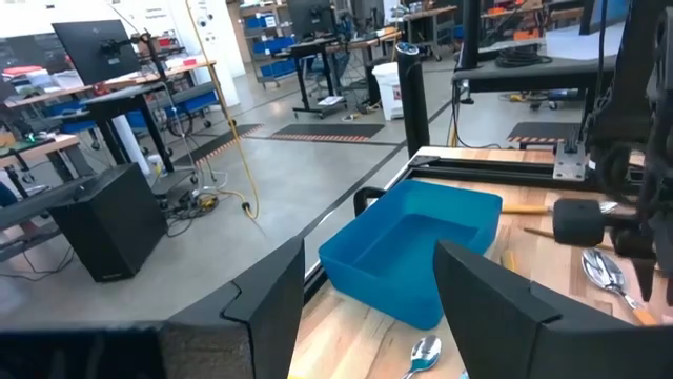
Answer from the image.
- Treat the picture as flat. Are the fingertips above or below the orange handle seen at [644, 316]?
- The fingertips appear above the orange handle seen at [644, 316] in the picture.
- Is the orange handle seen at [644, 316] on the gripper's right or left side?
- Right, judging by the image.
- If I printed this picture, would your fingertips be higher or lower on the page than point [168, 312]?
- In the picture, the fingertips appear higher than point [168, 312].
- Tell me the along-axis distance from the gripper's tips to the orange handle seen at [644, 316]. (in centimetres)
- Close to 21.5 centimetres.
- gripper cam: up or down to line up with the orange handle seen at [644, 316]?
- Should be down.
